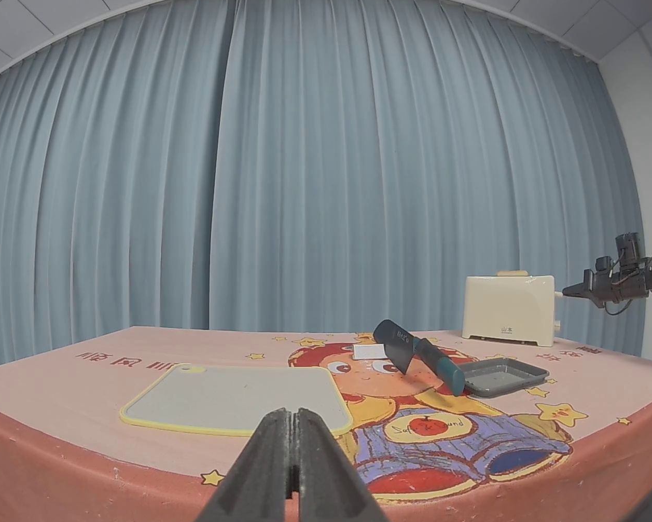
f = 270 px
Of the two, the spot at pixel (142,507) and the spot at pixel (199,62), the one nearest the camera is the spot at pixel (142,507).
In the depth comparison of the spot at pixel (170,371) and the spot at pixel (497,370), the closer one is the spot at pixel (170,371).
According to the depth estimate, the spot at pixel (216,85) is 1176 millimetres from the camera.
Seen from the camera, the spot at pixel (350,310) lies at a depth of 1191 millimetres.
